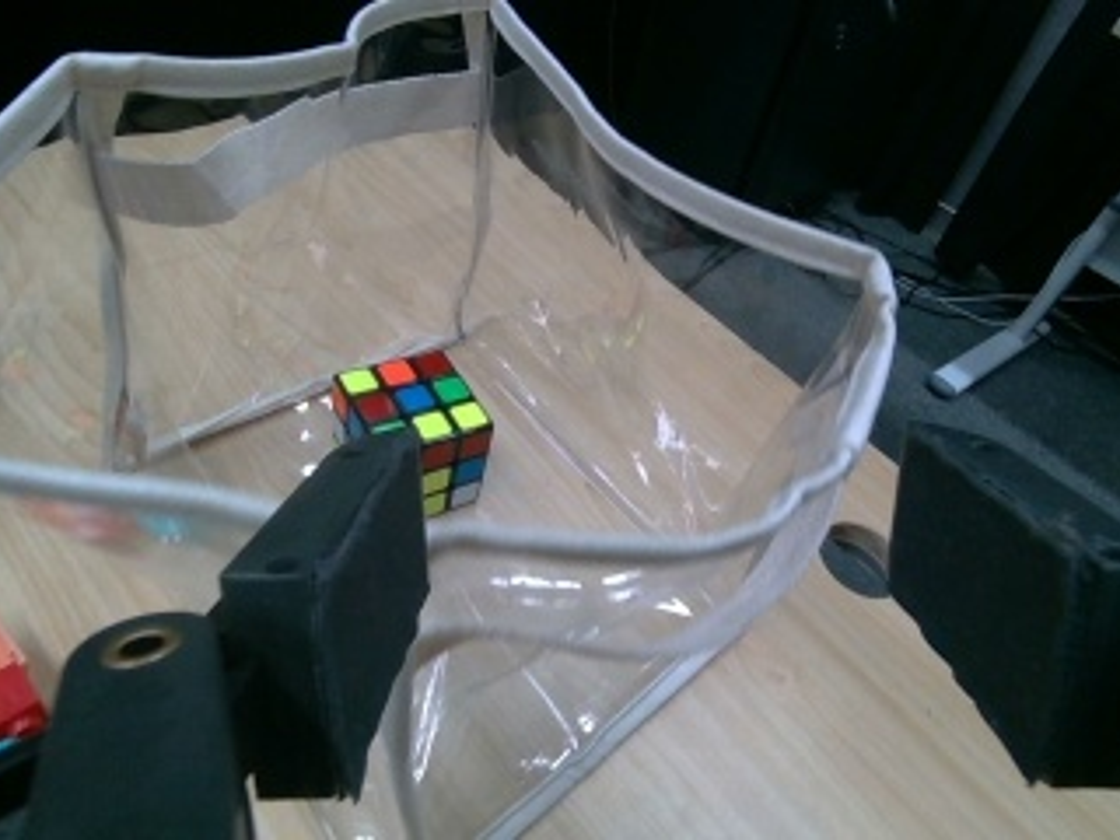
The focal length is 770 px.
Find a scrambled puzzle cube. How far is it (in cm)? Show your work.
Location: (393, 393)
Edge pixels: (379, 366), (465, 502)
Apparent size = √((465 − 379)² + (502 − 366)²) = 161 px
Physical size ≈ 7.8 cm
Depth = focal length × physical size / apparent size = 770 × 7.8 / 161 = 37.3 cm
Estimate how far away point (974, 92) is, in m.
1.858
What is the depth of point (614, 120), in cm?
165.4
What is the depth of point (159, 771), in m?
0.048
